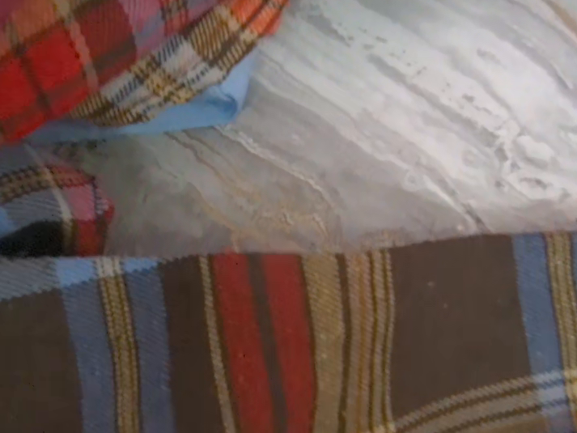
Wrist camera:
Q: Report the depth value at the cloth at [41, 380].
A: Its depth is about 0.103 metres.
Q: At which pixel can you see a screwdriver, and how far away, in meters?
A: I can't answer that: there isn't a screwdriver in the photo.
